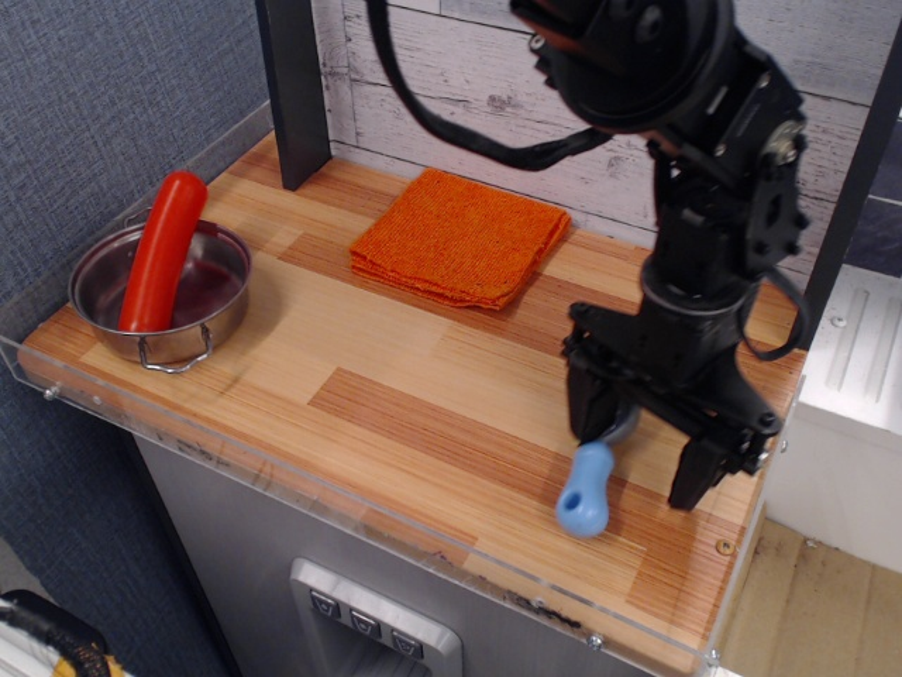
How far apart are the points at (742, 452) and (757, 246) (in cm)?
9.4
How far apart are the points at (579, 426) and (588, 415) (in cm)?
1.2
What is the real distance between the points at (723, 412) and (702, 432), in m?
0.018
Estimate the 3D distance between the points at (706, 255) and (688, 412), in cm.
8.5
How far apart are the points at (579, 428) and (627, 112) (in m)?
0.211
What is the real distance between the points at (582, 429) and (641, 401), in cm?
3.9
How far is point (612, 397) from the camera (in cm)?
40.8
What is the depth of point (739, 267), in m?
0.312
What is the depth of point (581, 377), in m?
0.387
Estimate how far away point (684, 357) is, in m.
0.339
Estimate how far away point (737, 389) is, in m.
0.350
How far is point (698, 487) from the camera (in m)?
0.365
